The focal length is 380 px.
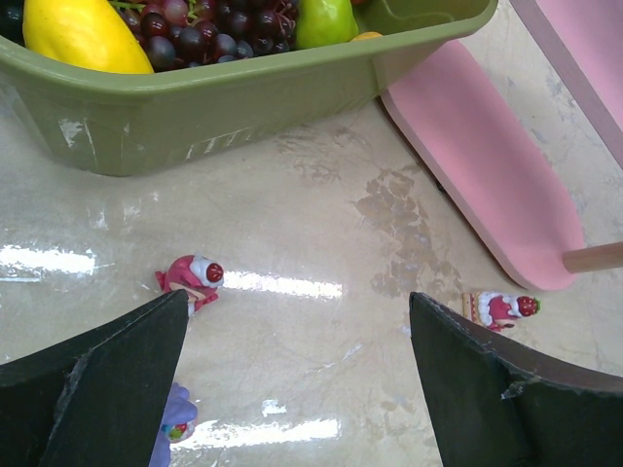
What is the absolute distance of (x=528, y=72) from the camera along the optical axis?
0.612m

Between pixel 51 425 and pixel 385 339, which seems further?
pixel 385 339

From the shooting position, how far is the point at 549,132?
1.971 feet

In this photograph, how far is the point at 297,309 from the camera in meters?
0.349

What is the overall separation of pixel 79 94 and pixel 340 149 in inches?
11.22

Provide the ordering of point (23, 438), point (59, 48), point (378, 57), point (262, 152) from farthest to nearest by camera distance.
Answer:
point (262, 152)
point (378, 57)
point (59, 48)
point (23, 438)

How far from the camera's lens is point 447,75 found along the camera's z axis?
47.4cm

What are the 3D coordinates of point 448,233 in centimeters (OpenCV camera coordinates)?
(15.6, -0.3, 45.3)

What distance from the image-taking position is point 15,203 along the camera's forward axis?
0.272m

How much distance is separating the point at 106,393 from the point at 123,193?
25.2 centimetres

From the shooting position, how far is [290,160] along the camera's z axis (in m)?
0.381

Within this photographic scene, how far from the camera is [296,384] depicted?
1.092ft

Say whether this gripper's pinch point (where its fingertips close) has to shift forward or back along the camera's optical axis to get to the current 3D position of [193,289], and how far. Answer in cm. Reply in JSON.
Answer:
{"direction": "forward", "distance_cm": 11.9}

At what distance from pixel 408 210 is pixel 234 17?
0.854 feet

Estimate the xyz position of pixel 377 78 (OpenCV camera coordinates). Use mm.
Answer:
(51, -136, 324)

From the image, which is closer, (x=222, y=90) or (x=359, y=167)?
(x=222, y=90)

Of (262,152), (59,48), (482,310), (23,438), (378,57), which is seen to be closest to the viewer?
(23,438)

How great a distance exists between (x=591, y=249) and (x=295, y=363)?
395 millimetres

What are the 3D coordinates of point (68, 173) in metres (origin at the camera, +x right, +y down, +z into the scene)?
(-0.193, -0.049, 0.291)

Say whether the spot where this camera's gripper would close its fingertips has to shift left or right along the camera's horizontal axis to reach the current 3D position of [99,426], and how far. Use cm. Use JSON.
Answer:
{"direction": "left", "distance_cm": 4.2}

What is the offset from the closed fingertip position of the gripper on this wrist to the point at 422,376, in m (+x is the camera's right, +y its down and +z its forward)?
(0.044, 0.023, -0.020)

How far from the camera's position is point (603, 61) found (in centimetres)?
30.4

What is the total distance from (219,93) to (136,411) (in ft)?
0.529

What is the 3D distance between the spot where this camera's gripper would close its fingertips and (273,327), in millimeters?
198

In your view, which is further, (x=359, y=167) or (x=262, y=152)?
(x=359, y=167)

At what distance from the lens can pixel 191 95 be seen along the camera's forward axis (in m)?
0.193

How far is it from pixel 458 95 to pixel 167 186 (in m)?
0.367
